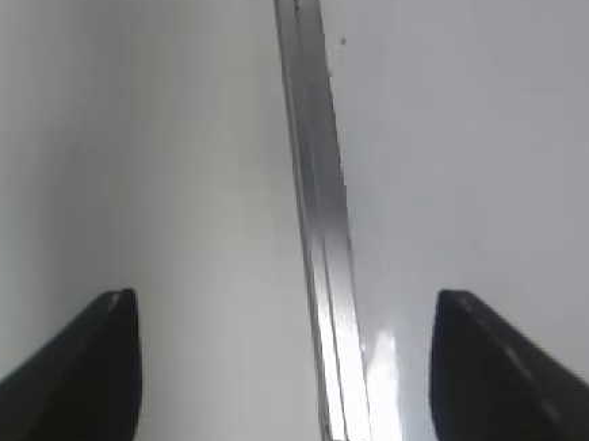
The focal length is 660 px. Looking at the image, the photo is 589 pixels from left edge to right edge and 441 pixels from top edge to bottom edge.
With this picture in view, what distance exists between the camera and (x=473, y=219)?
0.940ft

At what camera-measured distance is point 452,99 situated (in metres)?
0.286

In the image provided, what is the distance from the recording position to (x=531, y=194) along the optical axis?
28.7cm

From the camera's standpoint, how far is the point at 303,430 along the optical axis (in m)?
0.290

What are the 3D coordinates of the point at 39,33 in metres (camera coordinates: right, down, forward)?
(-0.112, -0.083, 0.284)

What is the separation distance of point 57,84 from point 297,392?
0.169 meters

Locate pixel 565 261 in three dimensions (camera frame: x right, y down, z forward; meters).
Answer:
(0.112, 0.017, 0.288)

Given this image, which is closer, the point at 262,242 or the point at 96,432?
the point at 96,432

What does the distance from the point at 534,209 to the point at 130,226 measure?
172 mm

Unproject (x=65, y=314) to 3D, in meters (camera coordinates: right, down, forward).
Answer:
(-0.098, 0.040, 0.286)

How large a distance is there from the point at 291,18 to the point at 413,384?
0.536 feet

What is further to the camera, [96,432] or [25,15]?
[25,15]

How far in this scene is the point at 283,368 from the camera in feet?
0.950

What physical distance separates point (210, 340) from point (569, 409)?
8.55 inches

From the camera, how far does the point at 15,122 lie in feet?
0.933

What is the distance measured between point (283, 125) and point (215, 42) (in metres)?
0.047

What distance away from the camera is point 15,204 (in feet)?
0.933

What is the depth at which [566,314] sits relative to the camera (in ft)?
0.946

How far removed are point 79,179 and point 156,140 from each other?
38 mm

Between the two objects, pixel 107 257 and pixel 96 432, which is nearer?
pixel 96 432

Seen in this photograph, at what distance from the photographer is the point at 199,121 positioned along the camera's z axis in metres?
0.287
